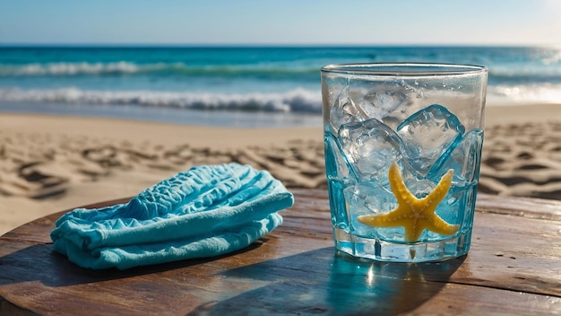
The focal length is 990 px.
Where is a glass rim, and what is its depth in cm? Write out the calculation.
Position in the image: (405, 68)
Endpoints: (321, 68), (487, 70)
Size in the image = √((487 - 321)² + (70 - 68)²) = 166 px
True size ≈ 9.0 cm
Depth = focal length · true size / size in the image = 990 · 9.0 / 166 = 53.7 cm
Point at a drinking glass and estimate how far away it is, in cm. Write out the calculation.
Position in the image: (403, 158)
Endpoints: (401, 260), (405, 63)
Size in the image = √((405 - 401)² + (260 - 63)²) = 197 px
True size ≈ 9.7 cm
Depth = focal length · true size / size in the image = 990 · 9.7 / 197 = 48.7 cm
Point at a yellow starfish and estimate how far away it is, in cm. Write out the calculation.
Position in the image: (413, 208)
Endpoints: (357, 218), (458, 225)
Size in the image = √((458 - 357)² + (225 - 218)²) = 101 px
True size ≈ 4.9 cm
Depth = focal length · true size / size in the image = 990 · 4.9 / 101 = 48.0 cm
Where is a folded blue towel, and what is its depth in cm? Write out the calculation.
Position in the image: (176, 219)
Endpoints: (55, 248), (291, 194)
Size in the image = √((291 - 55)² + (248 - 194)²) = 242 px
True size ≈ 12.8 cm
Depth = focal length · true size / size in the image = 990 · 12.8 / 242 = 52.4 cm
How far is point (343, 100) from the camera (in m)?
0.50
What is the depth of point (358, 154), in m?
0.50
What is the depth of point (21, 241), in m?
0.54
